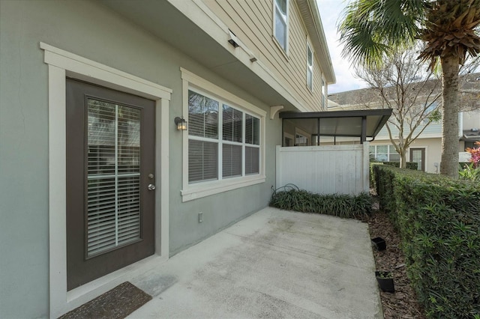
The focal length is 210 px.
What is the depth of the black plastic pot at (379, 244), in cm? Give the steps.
Edge pixels: (371, 241), (385, 241)
Actual size ~ 22.2 cm
Size in pixels = 385 - 371 = 14 px
Distance = focal length * actual size / size in pixels = 210 * 22.2 / 14 = 333.0 cm
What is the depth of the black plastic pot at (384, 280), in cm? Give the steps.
Edge pixels: (383, 271), (388, 292)
Actual size ~ 23.9 cm
Size in pixels = sqrt((388 - 383)**2 + (292 - 271)**2) = 22 px
Distance = focal length * actual size / size in pixels = 210 * 23.9 / 22 = 228.1 cm
